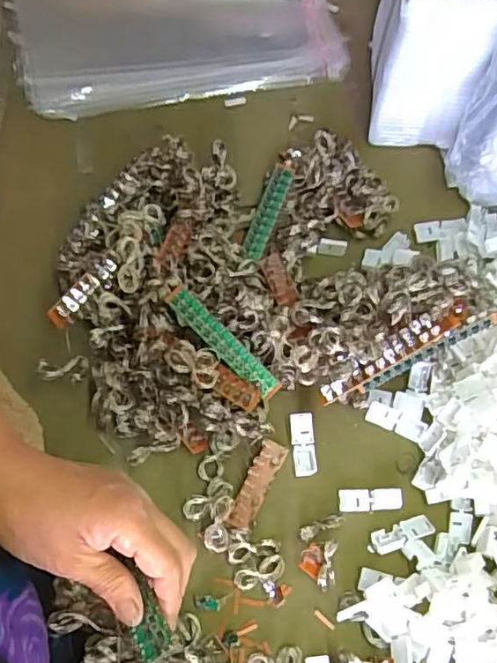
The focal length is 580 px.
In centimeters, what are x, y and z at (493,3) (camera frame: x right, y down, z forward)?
(20.1, -25.8, 53.0)

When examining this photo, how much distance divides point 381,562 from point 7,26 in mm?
689

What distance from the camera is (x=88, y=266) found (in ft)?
1.705

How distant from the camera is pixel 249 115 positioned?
69.1 centimetres

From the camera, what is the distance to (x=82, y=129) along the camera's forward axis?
66.8cm

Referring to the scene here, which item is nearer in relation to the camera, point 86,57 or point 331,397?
point 331,397

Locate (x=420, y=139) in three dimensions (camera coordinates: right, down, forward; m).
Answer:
(0.183, -0.191, 0.656)

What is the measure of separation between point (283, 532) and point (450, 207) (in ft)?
1.264

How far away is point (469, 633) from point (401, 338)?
0.248 m

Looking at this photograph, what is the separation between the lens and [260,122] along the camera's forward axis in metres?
0.686

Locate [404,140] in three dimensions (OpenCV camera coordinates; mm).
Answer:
(166, -192, 661)

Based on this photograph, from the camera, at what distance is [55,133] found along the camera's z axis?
0.668m

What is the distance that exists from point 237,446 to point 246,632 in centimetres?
15.9

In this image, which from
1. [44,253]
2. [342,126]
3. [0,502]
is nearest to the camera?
[0,502]

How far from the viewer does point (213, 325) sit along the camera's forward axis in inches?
20.71

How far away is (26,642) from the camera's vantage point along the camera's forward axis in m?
0.325

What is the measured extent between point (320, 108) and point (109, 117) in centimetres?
22.5

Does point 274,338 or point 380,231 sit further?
point 380,231

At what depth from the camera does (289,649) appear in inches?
17.06

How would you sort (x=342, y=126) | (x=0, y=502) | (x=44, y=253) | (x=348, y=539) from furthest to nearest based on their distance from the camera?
(x=342, y=126) > (x=44, y=253) > (x=348, y=539) > (x=0, y=502)

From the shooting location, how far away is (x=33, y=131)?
2.192ft

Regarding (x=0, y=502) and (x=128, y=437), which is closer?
(x=0, y=502)

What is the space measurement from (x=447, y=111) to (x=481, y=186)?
81mm
